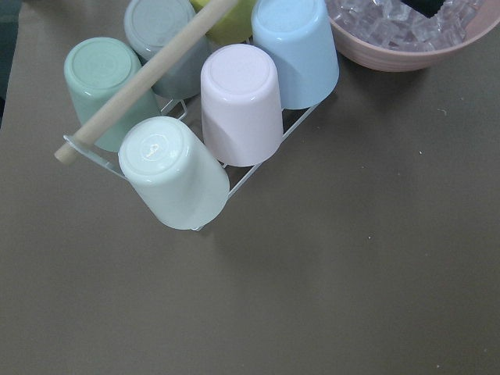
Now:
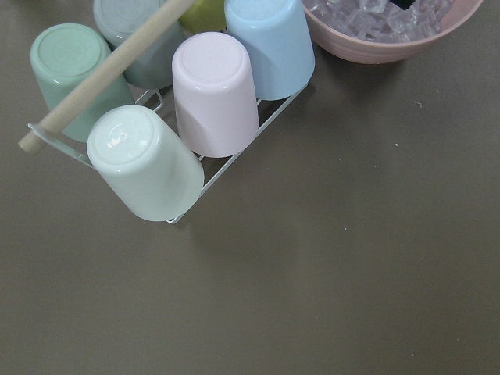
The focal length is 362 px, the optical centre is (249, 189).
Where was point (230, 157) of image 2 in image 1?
[254, 165]
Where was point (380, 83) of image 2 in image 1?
[403, 90]
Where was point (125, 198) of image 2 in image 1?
[154, 206]
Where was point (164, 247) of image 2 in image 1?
[188, 253]
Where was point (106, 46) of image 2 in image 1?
[136, 59]
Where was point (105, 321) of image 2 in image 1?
[131, 326]
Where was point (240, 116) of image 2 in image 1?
[266, 126]
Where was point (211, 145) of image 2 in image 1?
[237, 155]
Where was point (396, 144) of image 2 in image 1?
[420, 152]
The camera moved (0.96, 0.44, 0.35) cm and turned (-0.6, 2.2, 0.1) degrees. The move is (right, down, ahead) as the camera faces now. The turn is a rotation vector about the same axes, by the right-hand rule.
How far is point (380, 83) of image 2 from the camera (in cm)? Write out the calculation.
In image 1: (403, 90)
Lens distortion: small
With the camera's turn undone = (403, 90) rotated by (0.6, -2.2, -0.1) degrees = (387, 87)
Parallax in x = 387 - 380 = 7 px, too small to triangulate
Depth ≈ 41.9 cm
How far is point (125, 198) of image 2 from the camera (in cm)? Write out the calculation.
In image 1: (154, 206)
Lens distortion: small
With the camera's turn undone = (154, 206) rotated by (0.6, -2.2, -0.1) degrees = (139, 203)
Parallax in x = 139 - 125 = 14 px
Pixels from centre = 139 - 249 = -110 px
Depth = (focal length * move right - pixels from centre * move ahead) / parallax = (362 * 0.96 - (-110) * 0.35) / 14 = (347.52 - (-38.5)) / 14 = 386.02 / 14 = 27.6 cm
